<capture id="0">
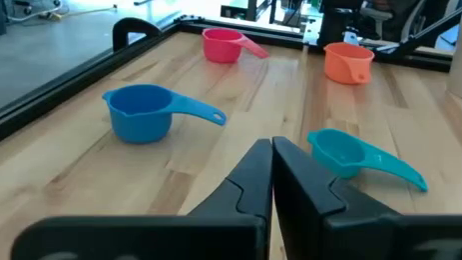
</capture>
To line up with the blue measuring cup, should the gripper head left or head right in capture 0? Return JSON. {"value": "left"}
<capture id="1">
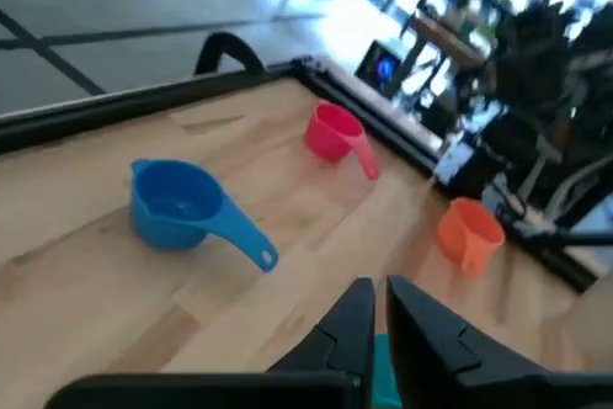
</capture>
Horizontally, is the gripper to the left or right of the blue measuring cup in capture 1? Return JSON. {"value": "right"}
